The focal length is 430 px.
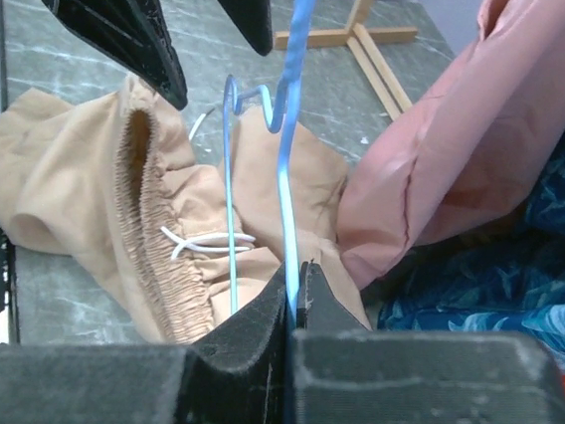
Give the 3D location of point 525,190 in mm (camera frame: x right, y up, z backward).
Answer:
(215, 19, -362)

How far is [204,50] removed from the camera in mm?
644

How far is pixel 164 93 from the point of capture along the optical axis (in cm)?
26.1

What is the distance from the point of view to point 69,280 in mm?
440

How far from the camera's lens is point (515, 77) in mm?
216

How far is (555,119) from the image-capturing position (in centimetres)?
27.9

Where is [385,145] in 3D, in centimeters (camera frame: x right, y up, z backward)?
(12.4, 7.9, -50.8)

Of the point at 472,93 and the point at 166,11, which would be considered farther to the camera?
the point at 166,11

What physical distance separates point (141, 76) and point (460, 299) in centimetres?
37.9

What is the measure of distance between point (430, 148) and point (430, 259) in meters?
0.304

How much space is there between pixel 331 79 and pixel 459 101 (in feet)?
1.487

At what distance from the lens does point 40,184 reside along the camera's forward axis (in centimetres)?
43.4

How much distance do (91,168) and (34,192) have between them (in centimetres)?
6.0

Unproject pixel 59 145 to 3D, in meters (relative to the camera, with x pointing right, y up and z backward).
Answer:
(-0.224, 0.067, -0.455)

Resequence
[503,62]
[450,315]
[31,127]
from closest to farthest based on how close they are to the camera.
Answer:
[503,62] < [450,315] < [31,127]

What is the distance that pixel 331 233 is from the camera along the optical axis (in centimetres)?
50.6

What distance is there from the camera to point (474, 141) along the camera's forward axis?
0.252 metres

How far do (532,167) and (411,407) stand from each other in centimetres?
36.3

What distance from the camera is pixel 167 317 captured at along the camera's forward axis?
0.401 m

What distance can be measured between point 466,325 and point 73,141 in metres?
0.417

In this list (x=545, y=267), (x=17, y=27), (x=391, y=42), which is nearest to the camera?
(x=545, y=267)

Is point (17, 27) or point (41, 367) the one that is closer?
point (41, 367)

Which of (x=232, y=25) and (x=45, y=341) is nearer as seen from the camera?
(x=45, y=341)
